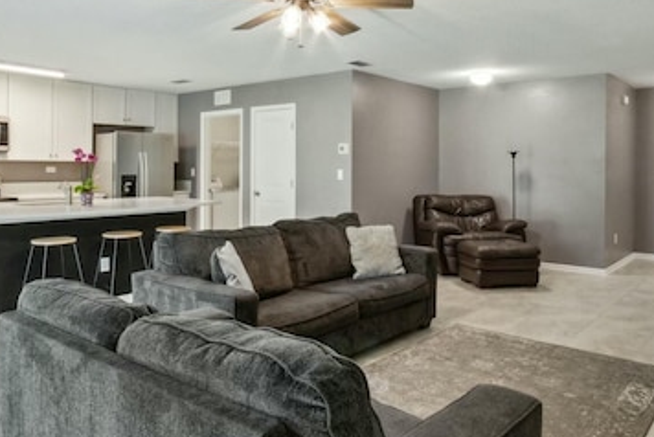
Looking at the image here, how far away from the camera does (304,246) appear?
3946 millimetres

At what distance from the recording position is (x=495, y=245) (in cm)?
570

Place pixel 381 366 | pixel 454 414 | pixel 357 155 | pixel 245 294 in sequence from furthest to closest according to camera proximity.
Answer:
pixel 357 155 > pixel 381 366 > pixel 245 294 > pixel 454 414

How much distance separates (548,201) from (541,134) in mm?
831

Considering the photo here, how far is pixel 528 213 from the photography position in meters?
6.86

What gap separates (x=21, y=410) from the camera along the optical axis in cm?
165

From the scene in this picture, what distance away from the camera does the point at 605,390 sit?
10.4 ft

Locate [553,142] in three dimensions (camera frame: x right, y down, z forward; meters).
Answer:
(2.80, -0.96, 6.55)

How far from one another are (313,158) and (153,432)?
212 inches

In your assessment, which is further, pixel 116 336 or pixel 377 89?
pixel 377 89

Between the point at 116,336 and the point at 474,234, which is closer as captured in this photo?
the point at 116,336

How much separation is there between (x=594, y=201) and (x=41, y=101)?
6761 millimetres

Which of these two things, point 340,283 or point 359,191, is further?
point 359,191

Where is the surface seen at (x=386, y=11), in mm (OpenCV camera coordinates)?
(427, -1482, 3704)

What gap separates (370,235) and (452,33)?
1808mm

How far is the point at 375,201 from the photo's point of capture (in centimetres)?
649

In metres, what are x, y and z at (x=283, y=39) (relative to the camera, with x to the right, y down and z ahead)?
(-0.38, -1.59, 4.60)

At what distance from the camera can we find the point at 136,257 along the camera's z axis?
5214mm

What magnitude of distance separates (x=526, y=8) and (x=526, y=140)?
3.42 m

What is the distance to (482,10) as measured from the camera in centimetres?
364

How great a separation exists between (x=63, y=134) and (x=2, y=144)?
0.76 meters

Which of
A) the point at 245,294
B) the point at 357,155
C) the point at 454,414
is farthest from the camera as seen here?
the point at 357,155

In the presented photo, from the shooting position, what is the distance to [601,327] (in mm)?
4357
